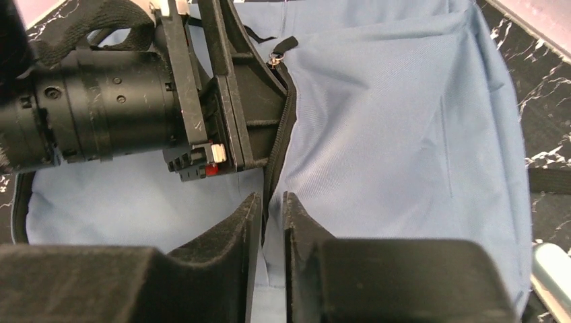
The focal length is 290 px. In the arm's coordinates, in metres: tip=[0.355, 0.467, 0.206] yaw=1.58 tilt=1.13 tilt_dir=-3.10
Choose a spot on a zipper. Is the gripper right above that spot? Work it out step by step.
Zipper: pixel (272, 171)
Where the gripper would land: (282, 213)
Error right in the picture ~ -0.002 m
Error up in the picture ~ 0.019 m
Picture right, in the arm's axes = (cos(yaw), sin(yaw)) = (cos(1.58), sin(1.58)) = (-0.009, 1.000)
Picture up, in the arm's axes = (-sin(yaw), cos(yaw)) = (-1.000, -0.009)
Move = error right * picture right + error up * picture up = -0.002 * (-0.009, 1.000) + 0.019 * (-1.000, -0.009) = (-0.019, -0.002) m
New position = tip + move = (0.355, 0.467) + (-0.019, -0.002) = (0.336, 0.465) m
Distance to move = sqrt((-0.019)**2 + (-0.002)**2) = 0.019 m
Lined up (within 0.02 m)? 0.019 < 0.02, so yes
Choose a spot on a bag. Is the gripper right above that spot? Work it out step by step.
Bag: pixel (399, 164)
Where the gripper would land: (282, 213)
Error right in the picture ~ 0.096 m
Error up in the picture ~ 0.038 m
Picture right, in the arm's axes = (cos(yaw), sin(yaw)) = (cos(1.58), sin(1.58)) = (-0.009, 1.000)
Picture up, in the arm's axes = (-sin(yaw), cos(yaw)) = (-1.000, -0.009)
Move = error right * picture right + error up * picture up = 0.096 * (-0.009, 1.000) + 0.038 * (-1.000, -0.009) = (-0.039, 0.096) m
New position = tip + move = (0.355, 0.467) + (-0.039, 0.096) = (0.316, 0.563) m
Distance to move = sqrt((-0.039)**2 + 0.096**2) = 0.104 m
Lined up (within 0.02 m)? 0.104 >= 0.02, so no
